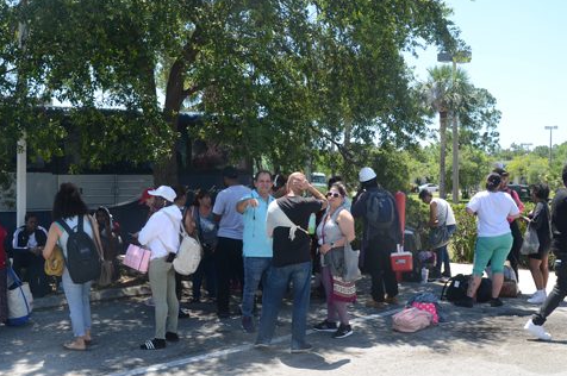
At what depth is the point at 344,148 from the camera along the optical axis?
44.2 feet

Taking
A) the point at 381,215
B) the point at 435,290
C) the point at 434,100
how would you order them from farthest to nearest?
the point at 434,100
the point at 435,290
the point at 381,215

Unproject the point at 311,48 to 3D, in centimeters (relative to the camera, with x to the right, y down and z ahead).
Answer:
(42, -213, 1044)

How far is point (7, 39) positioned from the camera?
865 centimetres

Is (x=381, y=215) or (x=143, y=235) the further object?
(x=381, y=215)

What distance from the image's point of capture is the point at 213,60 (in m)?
9.64

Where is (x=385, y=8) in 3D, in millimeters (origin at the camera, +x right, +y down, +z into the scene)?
(1431, -2525, 9710)

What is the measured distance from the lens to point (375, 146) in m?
13.2

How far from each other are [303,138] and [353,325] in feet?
12.2

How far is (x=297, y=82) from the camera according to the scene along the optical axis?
1051 centimetres

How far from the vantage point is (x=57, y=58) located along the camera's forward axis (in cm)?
866

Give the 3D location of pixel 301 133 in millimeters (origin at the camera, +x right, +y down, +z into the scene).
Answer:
(286, -846, 10690)

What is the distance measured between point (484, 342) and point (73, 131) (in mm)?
6509

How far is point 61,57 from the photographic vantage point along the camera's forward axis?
8612mm

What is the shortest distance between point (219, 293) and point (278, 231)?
2.22 metres

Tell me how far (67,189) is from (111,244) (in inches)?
134

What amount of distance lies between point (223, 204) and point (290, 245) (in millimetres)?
2175

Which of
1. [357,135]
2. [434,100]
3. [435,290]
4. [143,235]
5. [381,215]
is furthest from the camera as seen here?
[434,100]

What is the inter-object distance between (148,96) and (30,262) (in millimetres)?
2903

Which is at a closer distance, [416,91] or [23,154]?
[23,154]

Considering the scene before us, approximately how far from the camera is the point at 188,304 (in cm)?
960

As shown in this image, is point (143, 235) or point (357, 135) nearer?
point (143, 235)

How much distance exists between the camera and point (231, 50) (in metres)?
9.66
